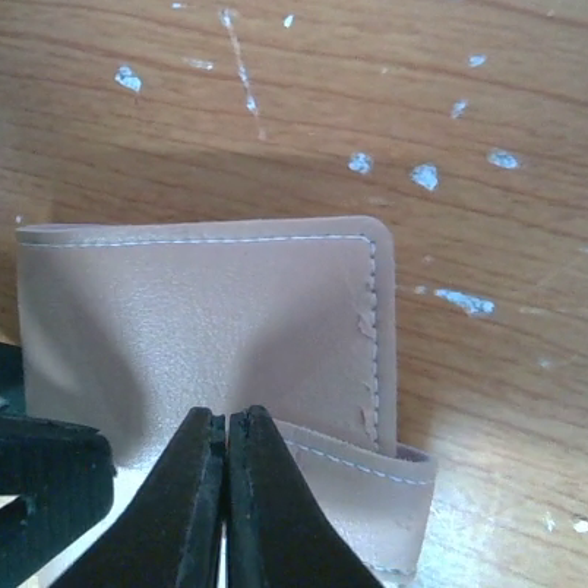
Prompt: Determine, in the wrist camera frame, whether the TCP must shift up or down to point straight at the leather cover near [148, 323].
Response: up

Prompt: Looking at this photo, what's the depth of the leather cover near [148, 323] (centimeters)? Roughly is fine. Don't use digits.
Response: ten centimetres

